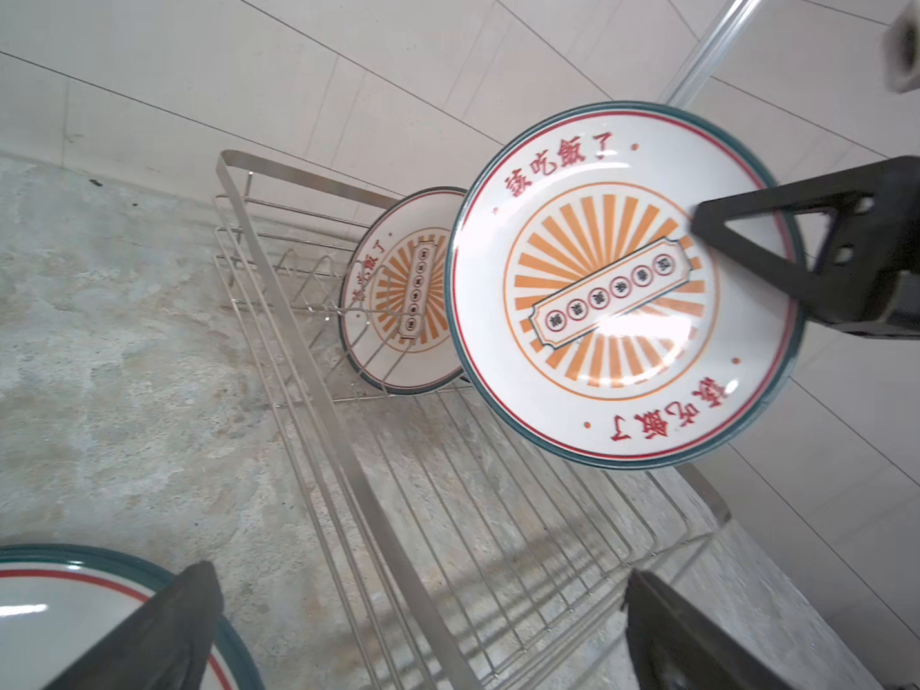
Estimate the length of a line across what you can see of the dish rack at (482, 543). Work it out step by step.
Actual size: about 39.0 cm
Opposite edges: (236, 319), (608, 656)
Apparent size = sqrt((608 - 236)^2 + (656 - 319)^2) = 502 px
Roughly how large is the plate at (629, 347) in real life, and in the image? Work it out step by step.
Actual size: about 18.3 cm
Opposite edges: (580, 108), (657, 465)
Apparent size = sqrt((657 - 580)^2 + (465 - 108)^2) = 365 px
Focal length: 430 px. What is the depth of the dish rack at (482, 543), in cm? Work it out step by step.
Depth = focal length * actual size / apparent size = 430 * 39.0 / 502 = 33.4 cm
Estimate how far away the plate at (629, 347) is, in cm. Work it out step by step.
Depth = focal length * actual size / apparent size = 430 * 18.3 / 365 = 21.6 cm
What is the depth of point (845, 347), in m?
0.579
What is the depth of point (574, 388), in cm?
22.7
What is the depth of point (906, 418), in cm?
53.3
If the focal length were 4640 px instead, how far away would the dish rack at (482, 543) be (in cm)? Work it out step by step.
Depth = focal length * actual size / apparent size = 4640 * 39.0 / 502 = 360.5 cm
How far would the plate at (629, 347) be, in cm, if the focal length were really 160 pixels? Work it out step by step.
Depth = focal length * actual size / apparent size = 160 * 18.3 / 365 = 8.0 cm
